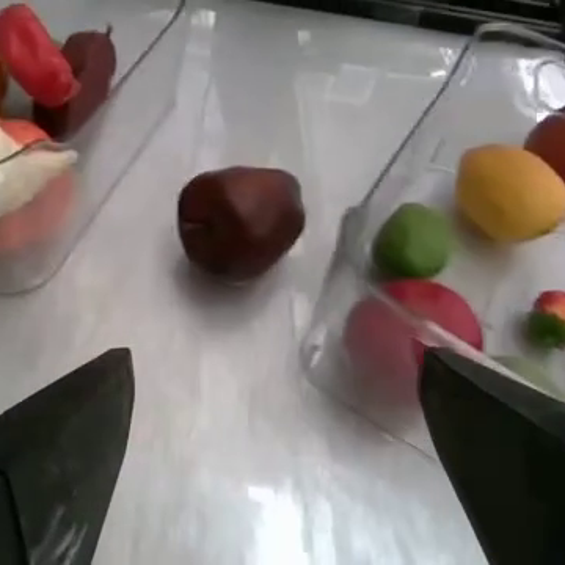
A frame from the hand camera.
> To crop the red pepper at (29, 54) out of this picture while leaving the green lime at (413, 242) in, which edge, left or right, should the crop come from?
Left
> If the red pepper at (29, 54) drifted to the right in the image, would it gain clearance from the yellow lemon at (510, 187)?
No
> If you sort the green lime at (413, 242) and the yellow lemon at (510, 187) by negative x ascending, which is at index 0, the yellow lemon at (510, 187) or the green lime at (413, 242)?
The yellow lemon
